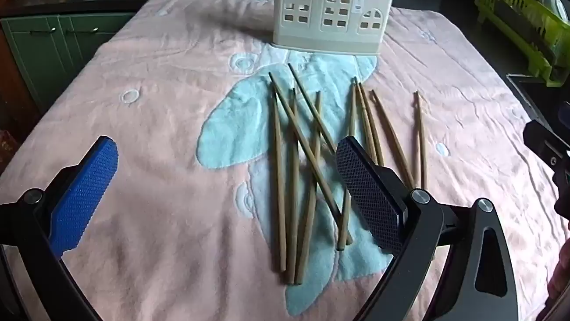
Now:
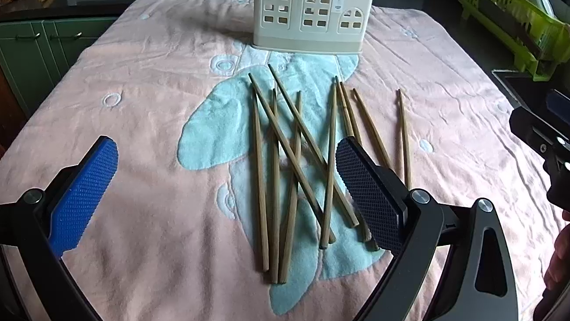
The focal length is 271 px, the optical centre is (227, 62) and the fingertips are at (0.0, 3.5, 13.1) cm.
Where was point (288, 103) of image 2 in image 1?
[308, 103]
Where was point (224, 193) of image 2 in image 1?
[243, 192]
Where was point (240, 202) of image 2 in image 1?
[258, 202]
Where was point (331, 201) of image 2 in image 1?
[349, 202]
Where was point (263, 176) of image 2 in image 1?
[282, 176]
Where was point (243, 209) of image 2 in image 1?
[261, 209]
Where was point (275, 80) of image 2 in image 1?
[295, 80]
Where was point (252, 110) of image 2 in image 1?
[272, 109]
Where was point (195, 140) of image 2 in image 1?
[215, 138]
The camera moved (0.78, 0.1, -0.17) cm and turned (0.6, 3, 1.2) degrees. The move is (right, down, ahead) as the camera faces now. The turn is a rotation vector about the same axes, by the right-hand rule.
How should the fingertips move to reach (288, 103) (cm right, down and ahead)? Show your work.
In image 1: (308, 103)
Lens distortion: small
With the camera's turn undone = (308, 103) rotated by (-0.6, -3, -1.2) degrees = (294, 104)
Disparity in x = 294 − 288 = 6 px, too small to triangulate
Estimated depth ≈ 31.4 cm
Right of the camera ≈ 7.3 cm
Down from the camera ≈ 4.9 cm
Offset = (right, down, depth) − fingertips = (7.3, 4.9, 31.4) − (0.0, 3.5, 13.1) = (7.3, 1.4, 18.3) cm
Between the fingers? no
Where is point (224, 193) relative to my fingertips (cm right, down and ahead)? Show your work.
In image 1: (243, 192)
Lens distortion: small
With the camera's turn undone = (243, 192) rotated by (-0.6, -3, -1.2) degrees = (232, 195)
Disparity in x = 232 − 224 = 8 px, too small to triangulate
Estimated depth ≈ 22.9 cm
Right of the camera ≈ -0.3 cm
Down from the camera ≈ 12.1 cm
Offset = (right, down, depth) − fingertips = (-0.3, 12.1, 22.9) − (0.0, 3.5, 13.1) = (-0.3, 8.6, 9.8) cm
Between the fingers? no
